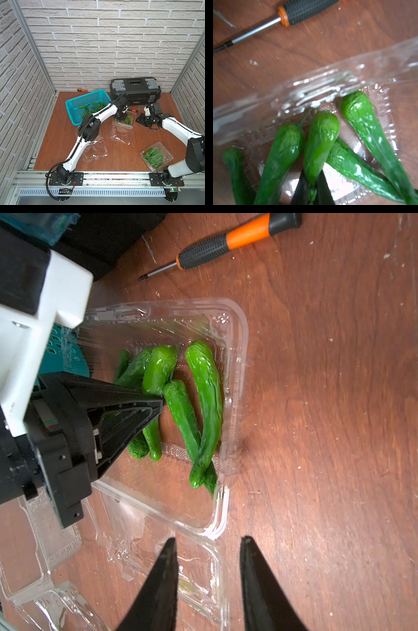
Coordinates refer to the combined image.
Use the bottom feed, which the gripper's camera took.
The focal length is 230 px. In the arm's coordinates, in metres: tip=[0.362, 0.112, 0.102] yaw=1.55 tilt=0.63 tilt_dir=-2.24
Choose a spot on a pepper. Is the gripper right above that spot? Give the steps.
Pepper: at (159, 368)
Spot straight below the gripper: (278, 483)
Error right in the picture: about -0.099 m
Error up in the picture: about 0.081 m
Picture right, in the arm's axes = (cos(yaw), sin(yaw)) = (cos(1.55), sin(1.55)) = (0.021, 1.000)
Picture up, in the arm's axes = (-sin(yaw), cos(yaw)) = (-1.000, 0.021)
Move = error right * picture right + error up * picture up = -0.099 * (0.021, 1.000) + 0.081 * (-1.000, 0.021) = (-0.083, -0.097) m
New position = tip + move = (0.362, 0.112) + (-0.083, -0.097) = (0.279, 0.015) m
Length of the move = sqrt((-0.083)^2 + (-0.097)^2) = 0.128 m
Lined up (within 0.02 m)? 0.128 >= 0.02, so no
